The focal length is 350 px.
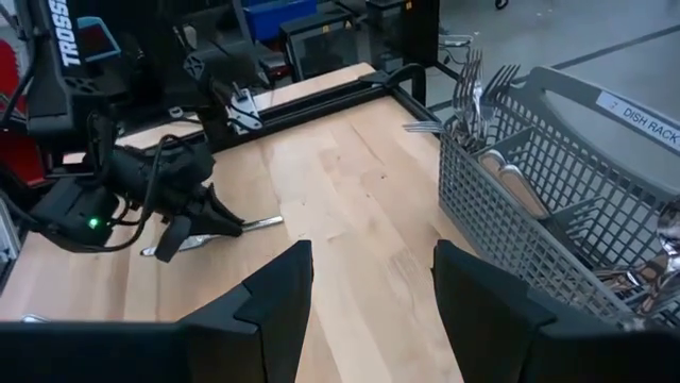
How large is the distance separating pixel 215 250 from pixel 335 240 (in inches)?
6.98

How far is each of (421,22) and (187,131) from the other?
2.164 metres

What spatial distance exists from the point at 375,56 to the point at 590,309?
2585mm

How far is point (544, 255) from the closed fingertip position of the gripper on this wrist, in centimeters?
25.4

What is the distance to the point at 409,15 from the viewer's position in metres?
2.324

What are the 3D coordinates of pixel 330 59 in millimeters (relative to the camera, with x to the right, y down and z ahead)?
(-78, -928, 2370)

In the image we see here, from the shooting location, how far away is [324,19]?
221.7cm

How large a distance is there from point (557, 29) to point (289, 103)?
9.609ft

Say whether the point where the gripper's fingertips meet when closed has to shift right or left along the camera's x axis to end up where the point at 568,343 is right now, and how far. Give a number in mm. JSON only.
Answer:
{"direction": "right", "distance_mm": 24}

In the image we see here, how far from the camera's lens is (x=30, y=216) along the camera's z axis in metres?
0.358

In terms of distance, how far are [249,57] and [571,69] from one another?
2278 mm

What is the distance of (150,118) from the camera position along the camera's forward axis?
2.508 metres

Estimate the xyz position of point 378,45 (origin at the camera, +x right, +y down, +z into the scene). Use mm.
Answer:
(265, -1074, 2483)

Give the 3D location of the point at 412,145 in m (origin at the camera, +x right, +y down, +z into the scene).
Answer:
(0.125, -0.086, 0.609)

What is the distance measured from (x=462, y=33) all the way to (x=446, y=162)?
2991 mm

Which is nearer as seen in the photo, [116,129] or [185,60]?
[116,129]

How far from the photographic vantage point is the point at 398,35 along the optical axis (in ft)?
7.849

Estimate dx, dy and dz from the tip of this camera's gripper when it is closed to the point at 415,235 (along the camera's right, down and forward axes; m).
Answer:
(0.089, 0.038, 0.355)

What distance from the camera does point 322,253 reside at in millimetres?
465

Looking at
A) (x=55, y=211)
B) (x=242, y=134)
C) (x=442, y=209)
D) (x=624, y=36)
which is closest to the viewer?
(x=55, y=211)

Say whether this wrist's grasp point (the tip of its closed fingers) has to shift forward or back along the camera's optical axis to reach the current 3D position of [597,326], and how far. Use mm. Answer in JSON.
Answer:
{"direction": "back", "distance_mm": 51}

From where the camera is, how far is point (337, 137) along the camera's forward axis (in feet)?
2.168

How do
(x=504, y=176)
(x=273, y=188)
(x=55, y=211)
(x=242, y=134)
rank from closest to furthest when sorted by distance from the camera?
(x=504, y=176) → (x=55, y=211) → (x=273, y=188) → (x=242, y=134)

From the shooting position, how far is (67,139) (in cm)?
35.8

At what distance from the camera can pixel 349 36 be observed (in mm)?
2321

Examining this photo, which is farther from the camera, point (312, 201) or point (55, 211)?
point (312, 201)

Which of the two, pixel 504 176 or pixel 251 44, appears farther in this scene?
pixel 251 44
